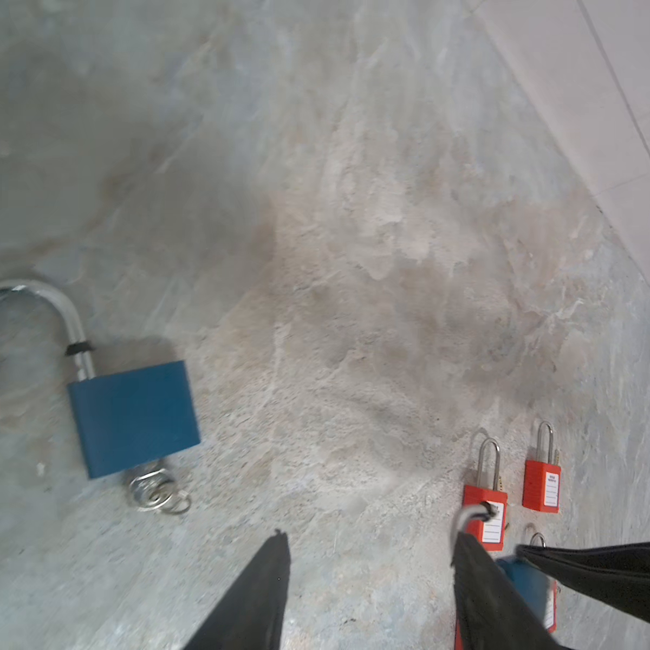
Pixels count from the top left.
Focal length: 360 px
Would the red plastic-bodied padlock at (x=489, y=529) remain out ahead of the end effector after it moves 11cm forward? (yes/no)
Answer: yes
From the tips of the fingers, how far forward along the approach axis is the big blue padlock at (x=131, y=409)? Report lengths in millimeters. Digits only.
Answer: 69
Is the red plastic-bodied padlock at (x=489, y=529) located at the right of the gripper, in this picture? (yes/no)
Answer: yes
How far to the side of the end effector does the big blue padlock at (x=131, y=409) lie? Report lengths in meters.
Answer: 0.102 to the left
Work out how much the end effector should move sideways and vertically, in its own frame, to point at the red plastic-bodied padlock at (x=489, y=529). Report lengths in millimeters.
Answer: 102 to the right / 178 down
